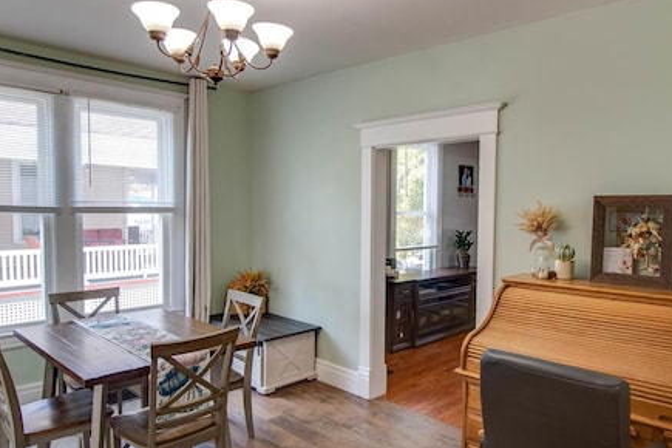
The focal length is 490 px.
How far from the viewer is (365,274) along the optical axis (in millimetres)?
3914

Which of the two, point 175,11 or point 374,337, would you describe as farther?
point 374,337

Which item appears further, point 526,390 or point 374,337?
point 374,337

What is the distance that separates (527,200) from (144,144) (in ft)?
10.3

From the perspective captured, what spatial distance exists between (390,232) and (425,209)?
78 cm

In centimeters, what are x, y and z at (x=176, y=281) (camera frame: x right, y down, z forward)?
(-139, 52, 443)

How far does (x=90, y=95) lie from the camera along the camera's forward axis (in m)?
3.97

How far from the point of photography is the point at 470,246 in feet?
20.9

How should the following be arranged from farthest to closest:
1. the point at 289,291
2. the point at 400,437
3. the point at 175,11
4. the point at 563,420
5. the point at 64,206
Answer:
the point at 289,291
the point at 64,206
the point at 400,437
the point at 175,11
the point at 563,420

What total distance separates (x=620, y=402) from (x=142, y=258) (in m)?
3.83

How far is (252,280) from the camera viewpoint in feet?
15.1

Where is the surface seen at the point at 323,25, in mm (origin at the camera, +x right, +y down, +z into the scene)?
(-66, -1207, 3094)

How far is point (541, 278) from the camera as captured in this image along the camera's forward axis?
2537mm

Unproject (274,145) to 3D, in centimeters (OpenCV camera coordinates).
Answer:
(-57, -72, 471)

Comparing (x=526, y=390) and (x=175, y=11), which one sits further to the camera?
(x=175, y=11)

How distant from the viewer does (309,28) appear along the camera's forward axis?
316cm

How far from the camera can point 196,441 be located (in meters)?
2.43

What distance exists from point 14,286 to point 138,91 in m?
1.76

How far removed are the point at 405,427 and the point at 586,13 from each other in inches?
111

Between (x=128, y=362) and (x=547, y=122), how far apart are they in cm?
263

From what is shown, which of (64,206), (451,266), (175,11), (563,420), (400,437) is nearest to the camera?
(563,420)

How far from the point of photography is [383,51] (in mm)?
3586

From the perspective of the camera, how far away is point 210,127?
4.70 metres
